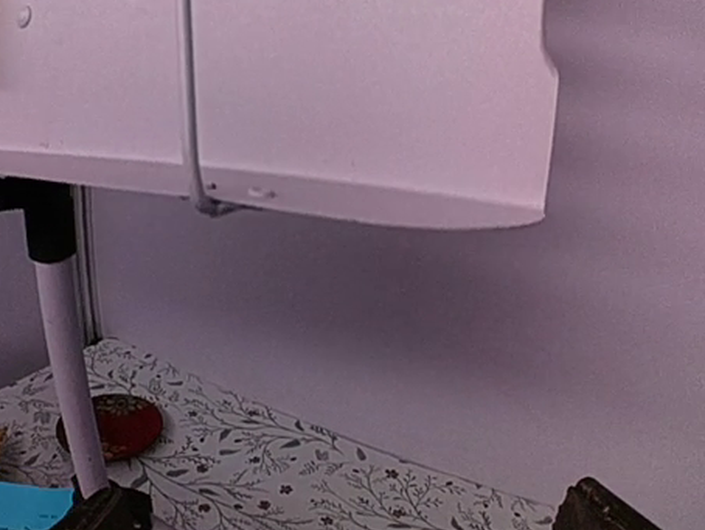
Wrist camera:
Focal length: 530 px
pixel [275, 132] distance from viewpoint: 12.7 cm
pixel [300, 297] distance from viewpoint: 71.9 cm
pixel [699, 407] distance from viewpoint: 50.8 cm
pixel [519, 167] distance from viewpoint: 11.1 cm
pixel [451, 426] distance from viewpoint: 66.6 cm
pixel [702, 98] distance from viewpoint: 42.9 cm
